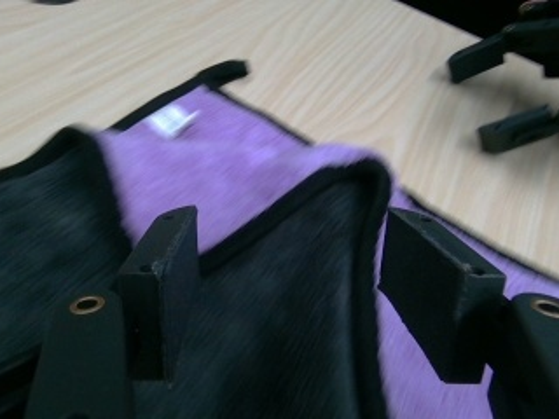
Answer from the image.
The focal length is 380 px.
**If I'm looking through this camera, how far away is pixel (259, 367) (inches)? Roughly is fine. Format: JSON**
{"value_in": 5}

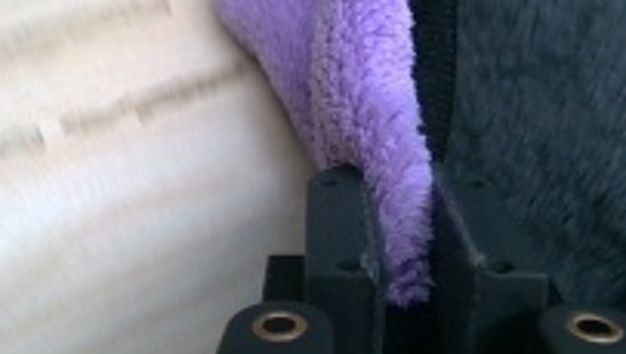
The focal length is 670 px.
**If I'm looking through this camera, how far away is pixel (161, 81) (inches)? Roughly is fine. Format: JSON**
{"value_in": 6}

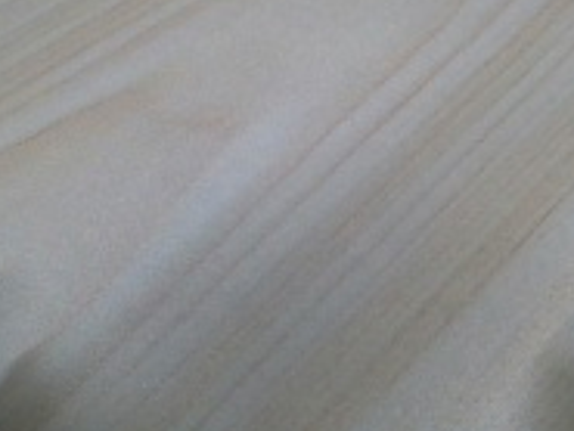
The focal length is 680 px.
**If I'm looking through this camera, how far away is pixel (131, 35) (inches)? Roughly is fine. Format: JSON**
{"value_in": 5}

